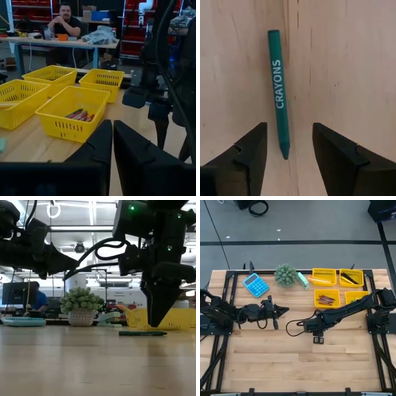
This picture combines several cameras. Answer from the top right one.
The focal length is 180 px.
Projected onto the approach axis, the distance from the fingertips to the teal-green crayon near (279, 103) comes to 1.3 centimetres.
